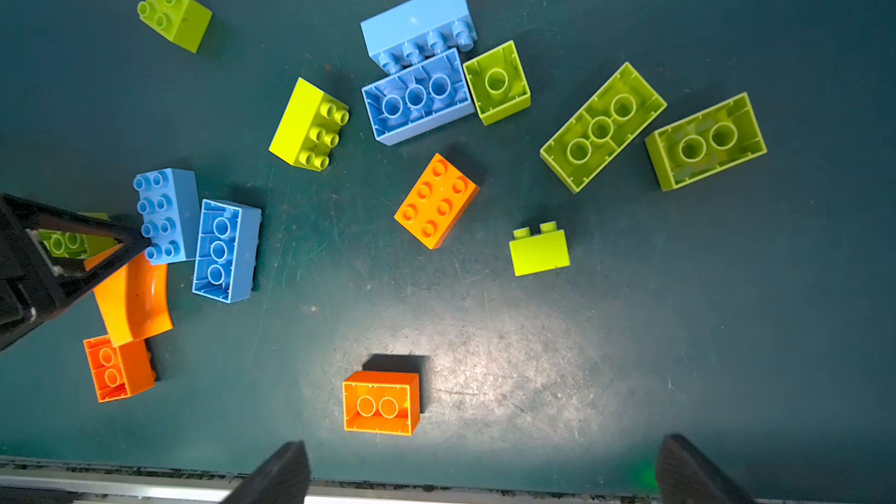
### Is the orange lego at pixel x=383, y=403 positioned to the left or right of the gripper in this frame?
left

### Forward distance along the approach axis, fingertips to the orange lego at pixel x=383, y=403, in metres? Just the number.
0.112

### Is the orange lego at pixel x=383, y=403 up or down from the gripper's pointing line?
down

